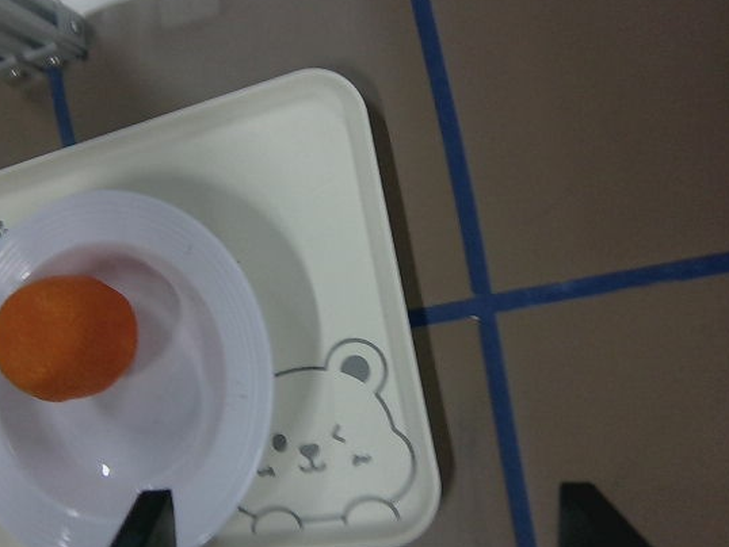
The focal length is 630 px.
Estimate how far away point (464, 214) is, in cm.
33.4
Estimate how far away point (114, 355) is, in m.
0.36
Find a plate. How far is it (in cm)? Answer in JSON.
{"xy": [225, 393], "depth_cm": 36.1}
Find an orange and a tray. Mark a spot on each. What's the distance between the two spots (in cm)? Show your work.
Orange: pixel (63, 339), depth ~ 33.4 cm
Tray: pixel (340, 205), depth ~ 35.4 cm
Gap in the image plane ~ 16.5 cm
Depth gap = 35.4 - 33.4 = 2.0 cm
Total distance = sqrt(gap in the image plane**2 + depth gap**2) = sqrt(16.5**2 + 2.0**2) = 16.6 cm
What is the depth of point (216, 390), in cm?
37.3
